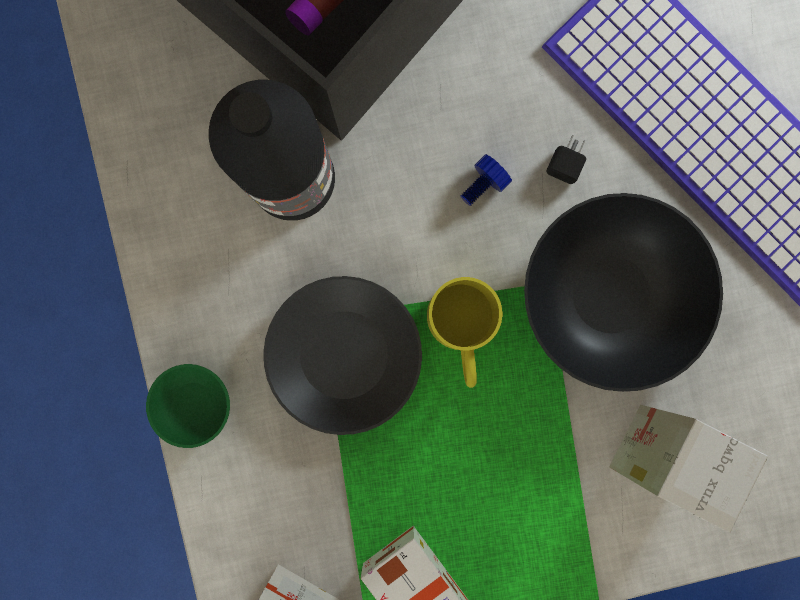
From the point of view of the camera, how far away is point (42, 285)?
6.445ft

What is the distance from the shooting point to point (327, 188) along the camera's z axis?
1.045m

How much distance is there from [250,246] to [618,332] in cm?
38.3

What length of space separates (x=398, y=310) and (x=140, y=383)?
1.013 m

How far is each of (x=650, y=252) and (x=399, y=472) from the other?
1.103ft

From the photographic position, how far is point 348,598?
1.082 meters

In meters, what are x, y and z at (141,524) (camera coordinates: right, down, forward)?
(-0.468, 0.406, 1.947)

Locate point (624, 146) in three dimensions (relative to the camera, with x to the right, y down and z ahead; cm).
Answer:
(23.0, -15.7, 110.0)

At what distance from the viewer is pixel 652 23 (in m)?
1.088

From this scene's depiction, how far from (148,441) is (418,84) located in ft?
3.558

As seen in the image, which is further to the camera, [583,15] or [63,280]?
[63,280]

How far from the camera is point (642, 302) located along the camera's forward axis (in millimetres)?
1088

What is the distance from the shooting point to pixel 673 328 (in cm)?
107.1

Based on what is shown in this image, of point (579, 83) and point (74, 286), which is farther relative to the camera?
point (74, 286)

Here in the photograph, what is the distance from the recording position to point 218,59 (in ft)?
3.623

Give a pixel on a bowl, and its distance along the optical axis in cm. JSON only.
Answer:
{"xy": [187, 406], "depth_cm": 108.6}

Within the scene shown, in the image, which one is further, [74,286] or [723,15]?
[74,286]

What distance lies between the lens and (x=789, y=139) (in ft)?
3.554
